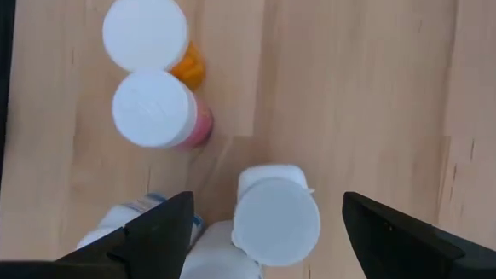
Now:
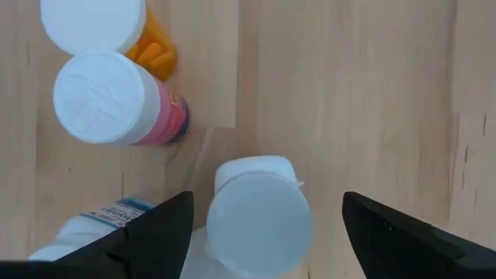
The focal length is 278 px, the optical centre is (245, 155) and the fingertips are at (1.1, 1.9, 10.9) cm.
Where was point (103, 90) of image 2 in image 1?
[153, 103]
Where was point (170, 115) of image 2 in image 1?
[201, 125]
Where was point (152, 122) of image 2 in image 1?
[189, 131]
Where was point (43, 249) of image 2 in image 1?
[88, 235]
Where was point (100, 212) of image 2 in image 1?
[135, 202]
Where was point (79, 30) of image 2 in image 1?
[135, 50]
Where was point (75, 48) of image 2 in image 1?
[132, 66]
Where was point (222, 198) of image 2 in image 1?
[246, 201]
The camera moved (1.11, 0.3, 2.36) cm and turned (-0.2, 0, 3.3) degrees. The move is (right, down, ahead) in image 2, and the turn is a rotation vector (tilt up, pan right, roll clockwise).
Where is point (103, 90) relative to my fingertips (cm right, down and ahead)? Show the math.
In image 1: (153, 103)
Lens distortion: small
Corrected for the turn = (153, 103) rotated by (0.2, 0, -3.3) degrees = (150, 107)
Shift in x = 150 − 103 = 47 px
Pixels from centre = 150 − 245 = -95 px
Depth = (focal length × move right − pixels from centre × move ahead) ÷ shift = (278 × 1.11 − (-95) × 2.36) ÷ 47 = (308.58 − (-224.2)) ÷ 47 = 532.78 ÷ 47 = 11.3 cm
Right of the camera = (x − centre x) × depth ÷ focal length = (103 − 245) × 11.3 ÷ 278 = -5.8 cm
Down from the camera = (y − centre y) × depth ÷ focal length = (90 − 155) × 11.3 ÷ 278 = -2.6 cm
Offset = (right, down, depth) − fingertips = (-5.8, -2.6, 11.3) − (1.1, 1.9, 10.9) = (-6.9, -4.5, 0.4) cm
Between the fingers? no
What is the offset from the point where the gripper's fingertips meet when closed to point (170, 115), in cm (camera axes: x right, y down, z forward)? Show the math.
In image 1: (201, 125)
Lens distortion: small
Corrected for the turn = (201, 125) rotated by (0.2, 0, -3.3) degrees = (199, 127)
Shift in x = 199 − 170 = 29 px
Pixels from centre = 199 − 245 = -46 px
Depth = (focal length × move right − pixels from centre × move ahead) ÷ shift = (278 × 1.11 − (-46) × 2.36) ÷ 29 = (308.58 − (-108.56)) ÷ 29 = 417.14 ÷ 29 = 14.4 cm
Right of the camera = (x − centre x) × depth ÷ focal length = (170 − 245) × 14.4 ÷ 278 = -3.9 cm
Down from the camera = (y − centre y) × depth ÷ focal length = (115 − 155) × 14.4 ÷ 278 = -2.1 cm
Offset = (right, down, depth) − fingertips = (-3.9, -2.1, 14.4) − (1.1, 1.9, 10.9) = (-5.0, -4.0, 3.5) cm
Between the fingers? no
